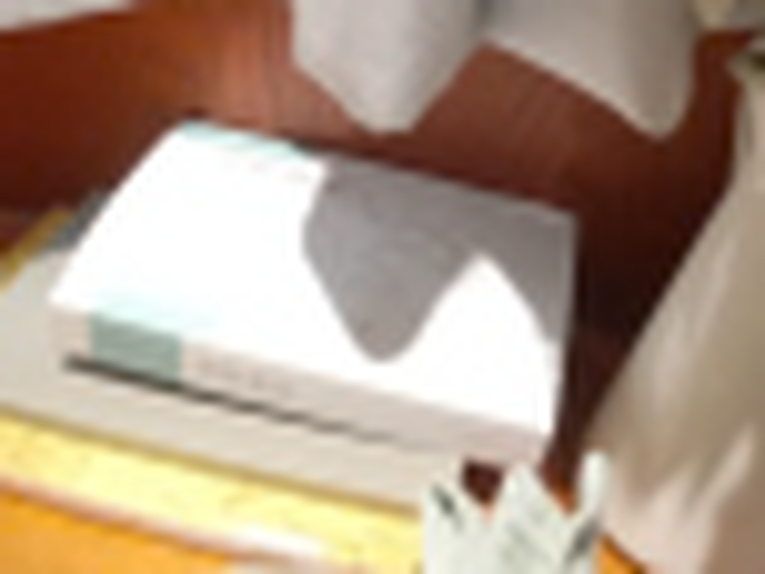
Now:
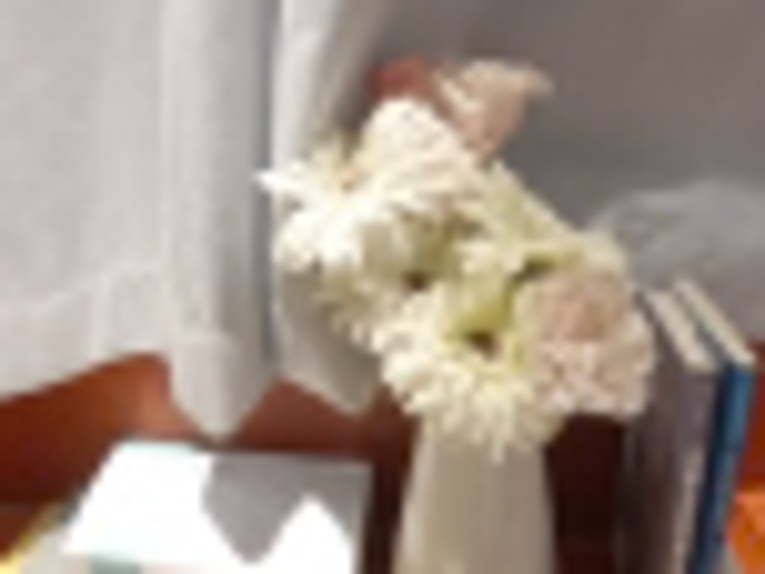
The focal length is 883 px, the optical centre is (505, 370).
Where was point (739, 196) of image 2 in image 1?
out of view
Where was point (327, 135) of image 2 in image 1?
out of view
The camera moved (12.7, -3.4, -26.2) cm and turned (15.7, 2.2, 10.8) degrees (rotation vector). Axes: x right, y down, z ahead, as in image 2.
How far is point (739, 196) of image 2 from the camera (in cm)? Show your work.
Same point in image 1: out of view, so can't triangulate
Estimated depth ≈ 66.7 cm
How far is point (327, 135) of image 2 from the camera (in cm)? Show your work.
Same point in image 1: out of view, so can't triangulate
Estimated depth ≈ 49.1 cm
